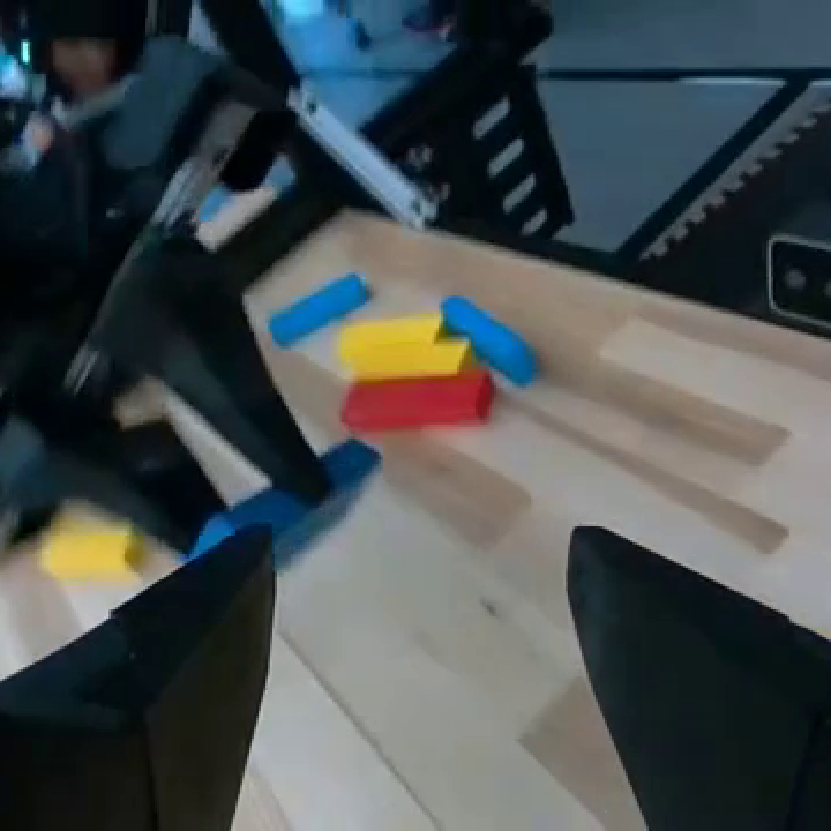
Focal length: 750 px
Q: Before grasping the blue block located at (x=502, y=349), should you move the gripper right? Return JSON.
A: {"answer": true}
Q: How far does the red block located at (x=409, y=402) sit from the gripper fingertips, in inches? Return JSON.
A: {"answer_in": 12.5}
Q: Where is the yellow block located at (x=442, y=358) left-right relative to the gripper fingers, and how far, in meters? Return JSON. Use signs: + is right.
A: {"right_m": 0.040}
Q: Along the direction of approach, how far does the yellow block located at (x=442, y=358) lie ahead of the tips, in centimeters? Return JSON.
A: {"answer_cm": 32.6}
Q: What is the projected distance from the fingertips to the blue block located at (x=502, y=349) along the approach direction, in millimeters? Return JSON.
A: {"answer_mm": 299}
